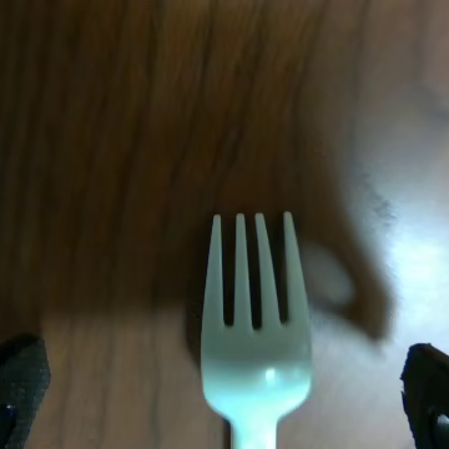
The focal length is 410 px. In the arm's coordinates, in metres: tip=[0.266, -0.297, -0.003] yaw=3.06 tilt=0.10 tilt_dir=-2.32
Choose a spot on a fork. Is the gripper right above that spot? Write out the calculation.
Fork: at (255, 361)
Where the gripper would land: (221, 371)
Gap right in the picture ≈ 0.007 m
Gap up in the picture ≈ 0.007 m
Picture right, in the arm's axes = (cos(yaw), sin(yaw)) = (cos(3.06), sin(3.06)) = (-0.997, 0.082)
Picture up, in the arm's axes = (-sin(yaw), cos(yaw)) = (-0.082, -0.997)
Move = gap right × picture right + gap up × picture up = 0.007 × (-0.997, 0.082) + 0.007 × (-0.082, -0.997) = (-0.008, -0.006) m
Goal = tip + move = (0.266, -0.297) + (-0.008, -0.006) = (0.258, -0.303) m
Distance to move = √((-0.008)² + (-0.006)²) = 0.010 m
Lined up (within 0.02 m)? 0.010 < 0.02, so yes
